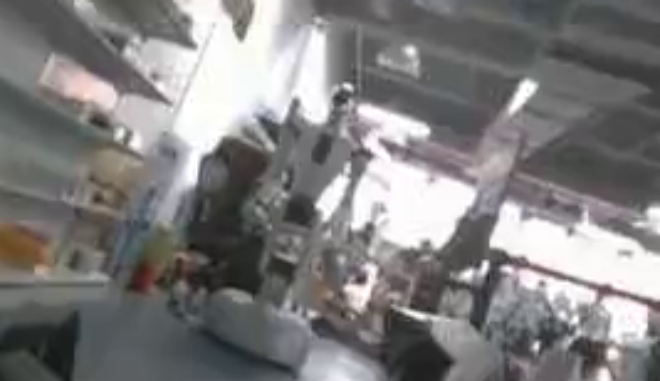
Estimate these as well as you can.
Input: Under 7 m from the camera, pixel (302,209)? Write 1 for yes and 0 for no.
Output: 1
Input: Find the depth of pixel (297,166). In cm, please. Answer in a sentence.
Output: The depth of pixel (297,166) is 531.6 cm.
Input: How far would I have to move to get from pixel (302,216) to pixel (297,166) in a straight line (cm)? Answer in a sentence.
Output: The distance from pixel (302,216) to pixel (297,166) is 31.9 cm.
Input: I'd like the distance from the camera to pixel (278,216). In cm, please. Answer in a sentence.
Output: In this image, the depth of pixel (278,216) is roughly 531.6 cm.
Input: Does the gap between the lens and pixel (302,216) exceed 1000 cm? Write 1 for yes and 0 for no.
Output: 0
